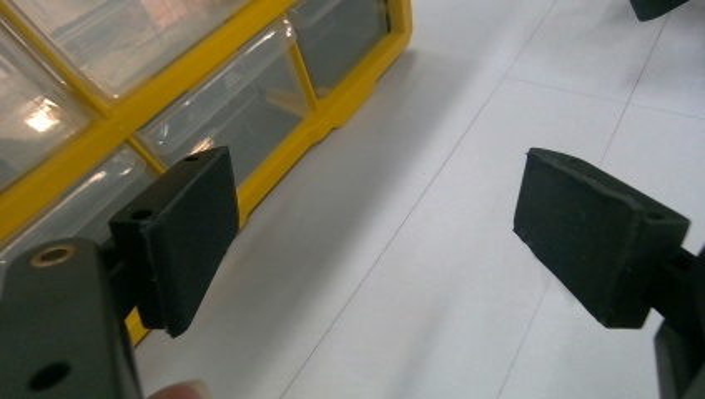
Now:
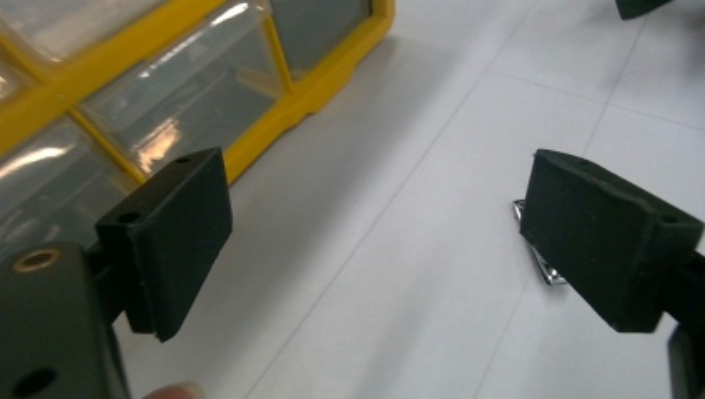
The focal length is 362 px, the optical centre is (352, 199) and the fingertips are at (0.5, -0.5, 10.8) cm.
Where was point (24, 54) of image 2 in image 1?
[92, 92]
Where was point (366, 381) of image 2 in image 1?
[394, 379]
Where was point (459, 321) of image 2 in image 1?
[482, 320]
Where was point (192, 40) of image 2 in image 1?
[227, 70]
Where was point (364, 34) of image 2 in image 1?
[384, 49]
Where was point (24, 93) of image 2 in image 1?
[92, 127]
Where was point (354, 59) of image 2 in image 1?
[375, 73]
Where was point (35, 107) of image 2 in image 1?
[101, 138]
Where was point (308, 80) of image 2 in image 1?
[332, 97]
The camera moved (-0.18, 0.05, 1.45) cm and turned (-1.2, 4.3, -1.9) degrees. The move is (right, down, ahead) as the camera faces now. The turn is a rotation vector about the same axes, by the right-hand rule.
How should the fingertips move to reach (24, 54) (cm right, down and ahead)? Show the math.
Match in image 1: (92, 92)
Lens distortion: small
Without the rotation = (92, 92) rotated by (1.2, -4.3, 1.9) degrees = (51, 67)
Parallax in x = 51 - 24 = 27 px
Pixels from centre = 51 - 352 = -301 px
Depth = (focal length * move right - pixels from centre * move ahead) / parallax = (362 * (-0.18) - (-301) * 1.45) / 27 = (-65.16 - (-436.45)) / 27 = 371.29 / 27 = 13.8 cm
Right of the camera = (x - centre x) * depth / focal length = (24 - 352) * 13.8 / 362 = -12.5 cm
Down from the camera = (y - centre y) * depth / focal length = (54 - 199) * 13.8 / 362 = -5.5 cm
Offset = (right, down, depth) - fingertips = (-12.5, -5.5, 13.8) - (0.5, -0.5, 10.8) = (-13.0, -5.0, 3.0) cm
Is that point where the fingertips would close? no
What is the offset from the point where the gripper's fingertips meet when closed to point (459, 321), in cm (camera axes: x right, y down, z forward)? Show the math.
Match in image 1: (482, 320)
Lens distortion: small
Without the rotation = (482, 320) rotated by (1.2, -4.3, 1.9) degrees = (448, 313)
Parallax in x = 448 - 459 = -11 px
Pixels from centre = 448 - 352 = 96 px
Depth = (focal length * move right - pixels from centre * move ahead) / parallax = (362 * (-0.18) - 96 * 1.45) / (-11) = (-65.16 - 139.2) / (-11) = -204.36 / (-11) = 18.6 cm
Right of the camera = (x - centre x) * depth / focal length = (459 - 352) * 18.6 / 362 = 5.5 cm
Down from the camera = (y - centre y) * depth / focal length = (321 - 199) * 18.6 / 362 = 6.3 cm
Offset = (right, down, depth) - fingertips = (5.5, 6.3, 18.6) - (0.5, -0.5, 10.8) = (5.0, 6.8, 7.8) cm
Is that point where the fingertips would close? no
